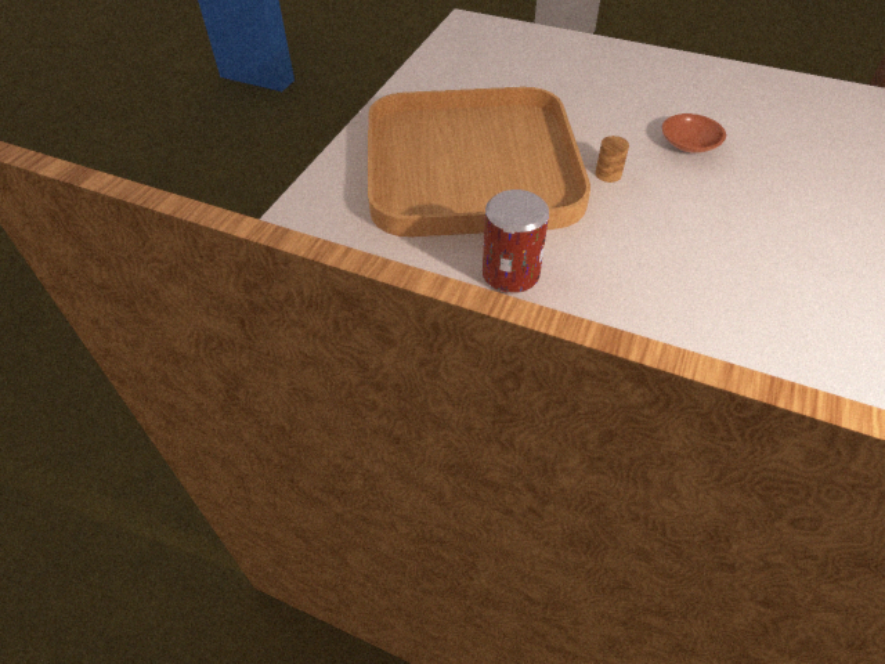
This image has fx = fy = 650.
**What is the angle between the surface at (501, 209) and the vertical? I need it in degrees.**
90

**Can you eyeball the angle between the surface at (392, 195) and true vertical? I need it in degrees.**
90

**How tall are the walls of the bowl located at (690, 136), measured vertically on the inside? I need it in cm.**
2.3

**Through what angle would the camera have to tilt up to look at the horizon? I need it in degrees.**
50

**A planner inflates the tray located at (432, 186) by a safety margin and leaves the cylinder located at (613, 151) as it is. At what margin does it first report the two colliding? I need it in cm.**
2.6

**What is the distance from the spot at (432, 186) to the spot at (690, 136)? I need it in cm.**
42.3

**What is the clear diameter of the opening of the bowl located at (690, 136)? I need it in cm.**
8.6

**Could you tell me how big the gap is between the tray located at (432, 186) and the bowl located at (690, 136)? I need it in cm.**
14.0

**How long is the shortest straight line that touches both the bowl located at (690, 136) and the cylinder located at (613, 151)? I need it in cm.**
8.7

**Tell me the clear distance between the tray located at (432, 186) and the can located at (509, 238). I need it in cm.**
4.5

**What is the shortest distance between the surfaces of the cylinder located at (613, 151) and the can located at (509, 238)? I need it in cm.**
20.5

